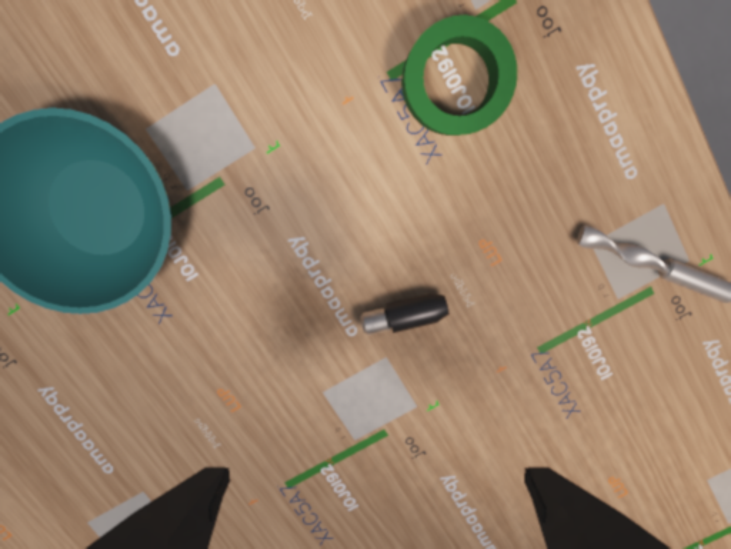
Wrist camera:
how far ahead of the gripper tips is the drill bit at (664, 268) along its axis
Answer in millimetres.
110 mm
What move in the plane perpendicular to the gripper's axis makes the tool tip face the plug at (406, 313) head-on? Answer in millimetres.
15 mm right, 17 mm up
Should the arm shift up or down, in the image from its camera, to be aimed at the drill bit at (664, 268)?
up
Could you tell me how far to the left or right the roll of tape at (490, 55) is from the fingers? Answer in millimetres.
49 mm right
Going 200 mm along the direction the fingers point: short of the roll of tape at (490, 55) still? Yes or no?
no
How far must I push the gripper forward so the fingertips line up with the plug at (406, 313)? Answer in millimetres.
102 mm
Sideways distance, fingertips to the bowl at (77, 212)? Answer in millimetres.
142 mm left
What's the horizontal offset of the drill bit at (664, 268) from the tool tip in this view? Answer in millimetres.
139 mm right
